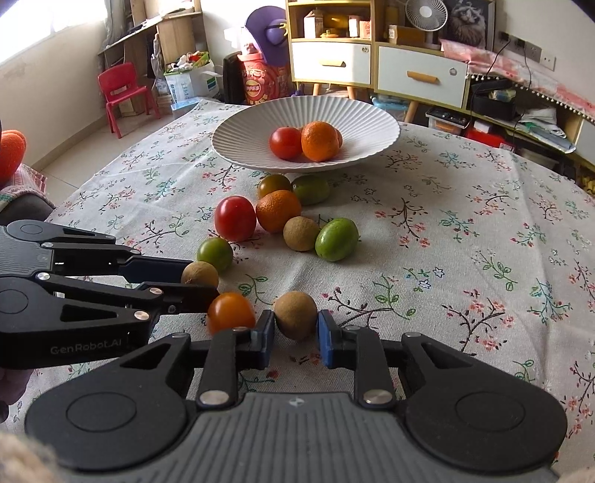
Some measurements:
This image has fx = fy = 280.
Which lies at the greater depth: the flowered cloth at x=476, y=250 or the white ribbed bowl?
the white ribbed bowl
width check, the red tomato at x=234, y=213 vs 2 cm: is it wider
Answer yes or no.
yes
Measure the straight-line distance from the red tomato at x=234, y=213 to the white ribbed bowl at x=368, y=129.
roughly 19.6 cm
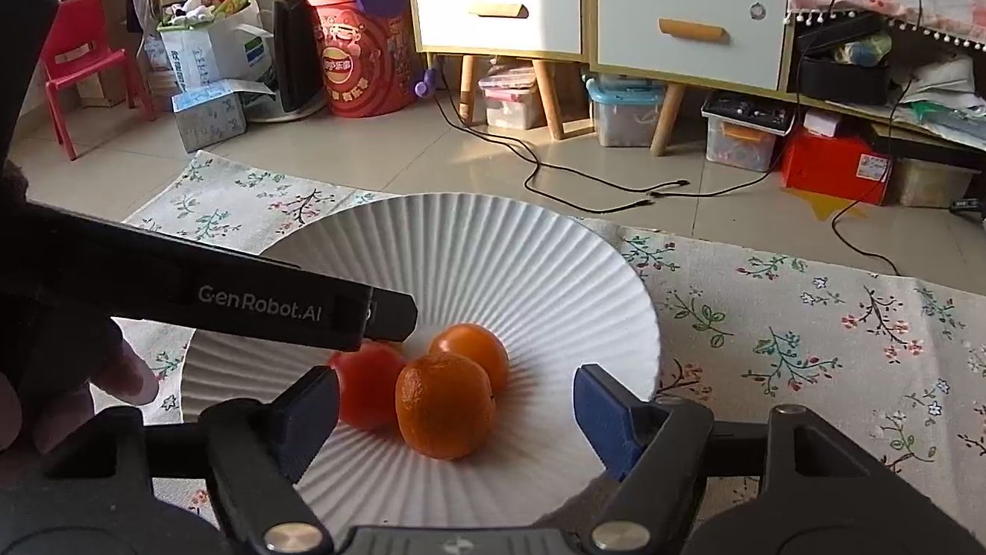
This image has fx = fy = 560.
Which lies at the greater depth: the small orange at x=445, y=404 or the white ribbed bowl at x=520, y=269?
the white ribbed bowl
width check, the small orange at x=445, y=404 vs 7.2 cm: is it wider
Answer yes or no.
no
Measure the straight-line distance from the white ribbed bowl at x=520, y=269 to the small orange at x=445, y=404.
roughly 10.3 cm
